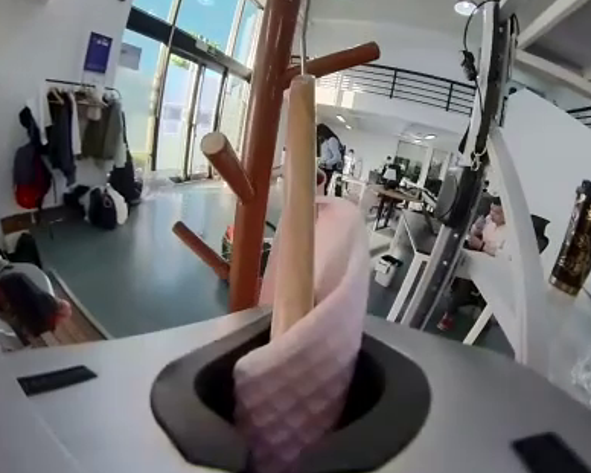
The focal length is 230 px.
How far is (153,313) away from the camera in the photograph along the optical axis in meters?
1.504

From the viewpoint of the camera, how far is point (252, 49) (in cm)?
428.5

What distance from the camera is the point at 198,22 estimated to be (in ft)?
9.223

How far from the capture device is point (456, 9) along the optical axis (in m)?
2.730

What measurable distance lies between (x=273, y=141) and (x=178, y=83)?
4.410m

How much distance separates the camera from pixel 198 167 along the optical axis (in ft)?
14.549

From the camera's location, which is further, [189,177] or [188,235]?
[189,177]

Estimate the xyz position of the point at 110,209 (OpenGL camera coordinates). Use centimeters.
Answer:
(-199.1, 20.1, -209.1)

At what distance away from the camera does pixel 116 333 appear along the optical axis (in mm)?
1253

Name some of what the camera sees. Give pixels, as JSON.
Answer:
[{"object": "wooden hanger", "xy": [296, 189]}]

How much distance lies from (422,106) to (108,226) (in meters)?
6.227

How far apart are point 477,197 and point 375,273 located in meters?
2.324

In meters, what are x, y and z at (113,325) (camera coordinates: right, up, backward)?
(-1.176, -0.637, -1.287)

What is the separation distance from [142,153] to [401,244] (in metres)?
4.053

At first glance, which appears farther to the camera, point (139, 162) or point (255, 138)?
point (139, 162)

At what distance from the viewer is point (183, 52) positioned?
287.2 cm

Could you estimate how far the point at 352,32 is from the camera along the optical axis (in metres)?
4.165

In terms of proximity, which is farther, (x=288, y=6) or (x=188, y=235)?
(x=188, y=235)
